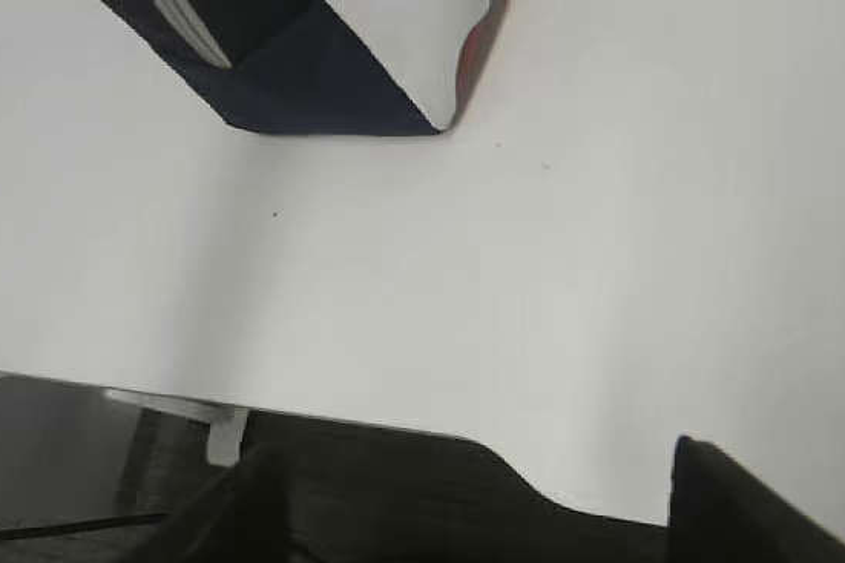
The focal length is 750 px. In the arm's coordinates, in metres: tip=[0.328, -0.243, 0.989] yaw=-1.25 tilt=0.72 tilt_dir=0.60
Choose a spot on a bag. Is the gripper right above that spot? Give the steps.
Bag: pixel (284, 68)
Going straight down, the gripper lands at: (583, 523)
Offset right in the image ≈ -0.136 m
Offset up in the image ≈ 0.222 m
Image right, in the arm's axes = (cos(yaw), sin(yaw)) = (cos(-1.25), sin(-1.25)) = (0.315, -0.949)
Image up, in the arm's axes = (-sin(yaw), cos(yaw)) = (0.949, 0.315)
Move = offset right × image right + offset up × image up = -0.136 × (0.315, -0.949) + 0.222 × (0.949, 0.315) = (0.168, 0.199) m
Target = tip + move = (0.328, -0.243) + (0.168, 0.199) = (0.496, -0.044) m
Length of the move = √(0.168² + 0.199²) = 0.260 m
Lined up (within 0.02 m)? 0.260 ≥ 0.02, so no
